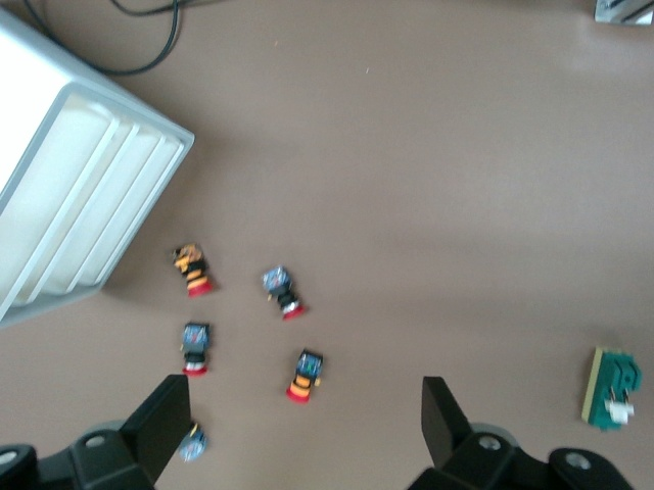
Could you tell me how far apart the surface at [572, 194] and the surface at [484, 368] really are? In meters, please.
about 0.302 meters

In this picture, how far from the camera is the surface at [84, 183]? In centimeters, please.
about 40.6 centimeters

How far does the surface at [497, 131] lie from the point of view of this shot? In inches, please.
about 23.2 inches

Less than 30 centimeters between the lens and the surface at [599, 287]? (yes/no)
no

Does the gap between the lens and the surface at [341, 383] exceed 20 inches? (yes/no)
yes

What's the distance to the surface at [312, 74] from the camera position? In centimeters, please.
about 58.1 centimeters

